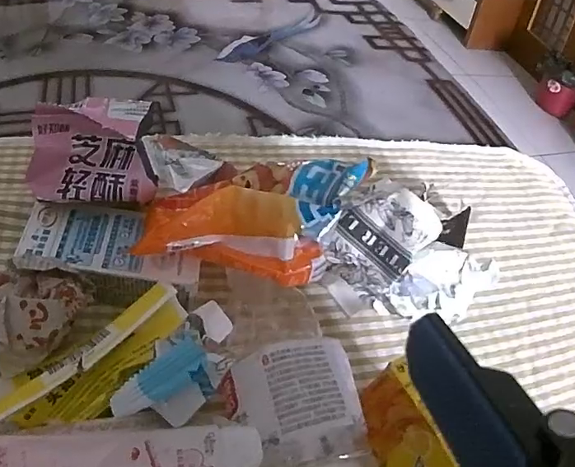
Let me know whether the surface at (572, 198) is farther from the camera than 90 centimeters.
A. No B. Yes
A.

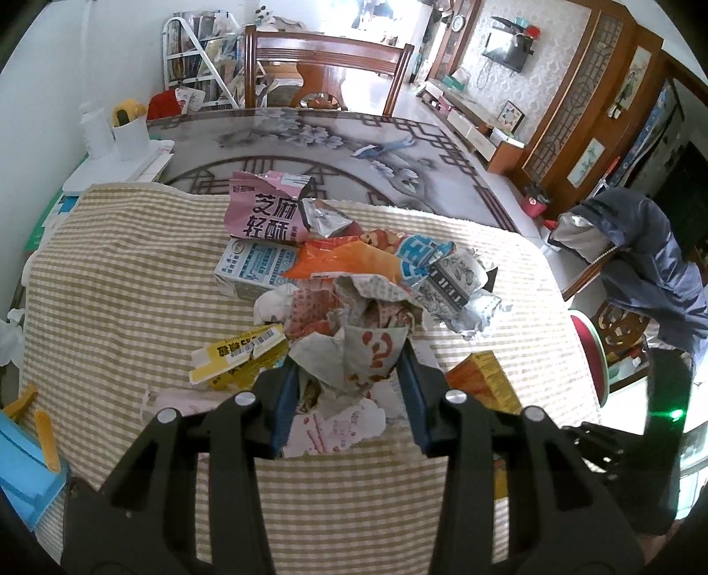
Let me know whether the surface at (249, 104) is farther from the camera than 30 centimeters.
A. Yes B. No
A.

